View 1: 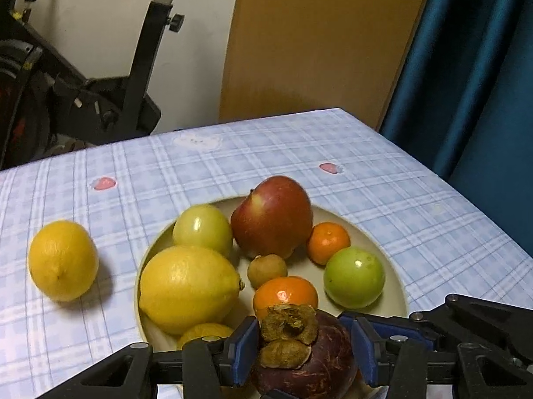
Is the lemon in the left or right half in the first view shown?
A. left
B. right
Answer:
A.
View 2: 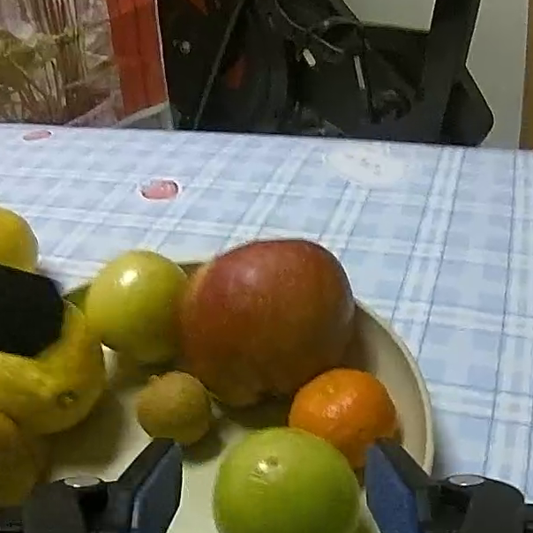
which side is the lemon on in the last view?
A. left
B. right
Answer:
A.
